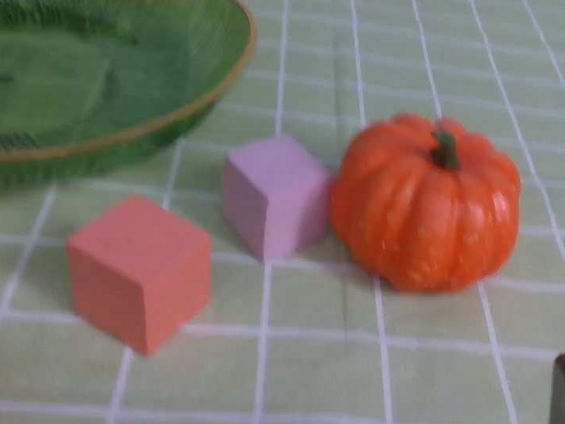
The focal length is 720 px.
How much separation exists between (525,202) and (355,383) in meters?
0.156

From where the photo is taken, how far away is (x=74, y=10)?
1.515ft

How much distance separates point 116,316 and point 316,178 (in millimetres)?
97

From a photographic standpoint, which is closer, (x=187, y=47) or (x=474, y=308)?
(x=474, y=308)

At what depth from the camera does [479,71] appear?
0.473m

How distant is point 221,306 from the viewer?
294 mm

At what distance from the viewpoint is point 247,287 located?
0.304 meters

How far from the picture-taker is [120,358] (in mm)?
272

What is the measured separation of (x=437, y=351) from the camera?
28.5 centimetres

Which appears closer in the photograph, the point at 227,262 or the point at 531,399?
the point at 531,399

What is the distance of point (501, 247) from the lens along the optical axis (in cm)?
29.1

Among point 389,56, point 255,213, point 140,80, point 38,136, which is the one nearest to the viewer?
point 255,213

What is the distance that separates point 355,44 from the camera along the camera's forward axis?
48.2 cm

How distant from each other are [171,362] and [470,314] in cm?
12.6

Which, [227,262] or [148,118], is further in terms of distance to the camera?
[148,118]

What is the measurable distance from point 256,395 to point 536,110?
0.280m

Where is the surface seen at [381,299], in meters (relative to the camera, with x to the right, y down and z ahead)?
(0.042, 0.038, 0.305)

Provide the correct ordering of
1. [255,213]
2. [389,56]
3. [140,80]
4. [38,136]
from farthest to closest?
[389,56]
[140,80]
[38,136]
[255,213]

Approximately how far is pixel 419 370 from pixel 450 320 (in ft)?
0.106

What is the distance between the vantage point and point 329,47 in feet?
1.560

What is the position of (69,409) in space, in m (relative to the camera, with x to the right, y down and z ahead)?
(-0.071, 0.067, 0.254)

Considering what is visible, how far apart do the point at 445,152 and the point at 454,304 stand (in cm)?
6.7

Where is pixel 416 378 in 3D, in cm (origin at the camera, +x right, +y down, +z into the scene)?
(5.2, 6.5, 27.4)
